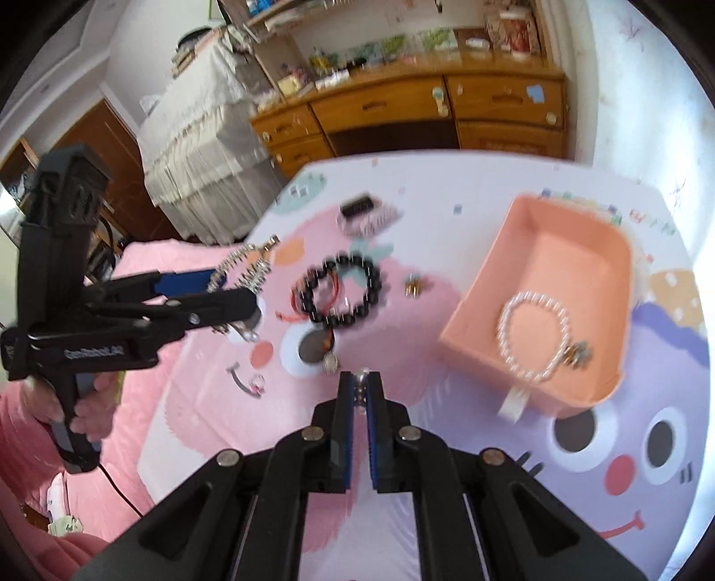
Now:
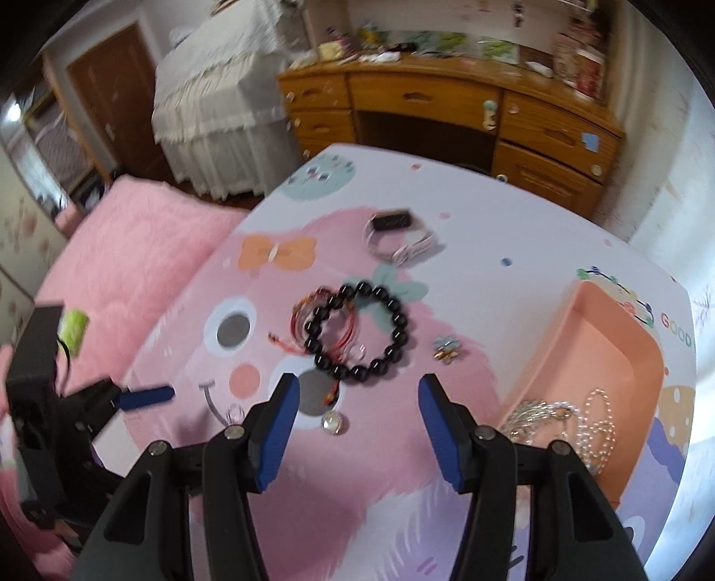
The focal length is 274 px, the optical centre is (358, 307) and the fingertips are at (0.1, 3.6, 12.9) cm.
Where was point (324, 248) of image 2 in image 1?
[310, 242]
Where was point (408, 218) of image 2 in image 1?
[370, 201]
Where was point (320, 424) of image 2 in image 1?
[321, 369]
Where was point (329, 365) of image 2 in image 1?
[322, 319]
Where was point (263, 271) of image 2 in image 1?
[267, 272]
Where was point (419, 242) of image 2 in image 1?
[381, 215]
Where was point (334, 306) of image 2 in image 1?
[320, 277]
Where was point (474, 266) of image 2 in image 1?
[430, 219]
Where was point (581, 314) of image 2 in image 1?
[534, 229]
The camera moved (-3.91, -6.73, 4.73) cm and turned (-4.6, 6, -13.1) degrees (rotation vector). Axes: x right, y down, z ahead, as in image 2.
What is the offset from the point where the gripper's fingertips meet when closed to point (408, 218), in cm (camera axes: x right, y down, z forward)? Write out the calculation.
Same point in image 1: (370, 201)
Lens distortion: small
With the camera's turn undone = (370, 201) rotated by (4.6, -6, 13.1) degrees = (368, 178)
Disparity in x = 368 - 408 = -40 px
Pixels from centre = 368 - 358 = 10 px
Depth = (focal length * move right - pixels from centre * move ahead) / disparity = (274 * (-3.91) - 10 * 4.73) / (-40) = (-1071.34 - 47.3) / (-40) = -1118.64 / (-40) = 28.0 cm
Right of the camera ≈ 5.4 cm
Down from the camera ≈ -9.6 cm
Offset = (right, down, depth) - fingertips = (5.4, -9.6, 28.0) - (0.1, 3.6, 12.9) = (5.3, -13.2, 15.1) cm
Would the fingertips close on that exact spot? no
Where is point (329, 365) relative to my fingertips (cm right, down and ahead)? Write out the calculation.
Same point in image 1: (322, 319)
Lens distortion: small
With the camera's turn undone = (322, 319) rotated by (4.6, -6, 13.1) degrees = (293, 285)
Disparity in y = 285 - 365 = -80 px
Pixels from centre = 285 - 307 = -22 px
Depth = (focal length * move down - pixels from centre * move ahead) / disparity = (274 * (-6.73) - (-22) * 4.73) / (-80) = (-1844.02 - (-104.06)) / (-80) = -1739.96 / (-80) = 21.7 cm
Right of the camera = (x - centre x) * depth / focal length = (329 - 358) * 21.7 / 274 = -2.3 cm
Down from the camera = (y - centre y) * depth / focal length = (365 - 307) * 21.7 / 274 = 4.6 cm
Offset = (right, down, depth) - fingertips = (-2.3, 4.6, 21.7) - (0.1, 3.6, 12.9) = (-2.4, 1.0, 8.8) cm
Would the fingertips close on that exact spot? no
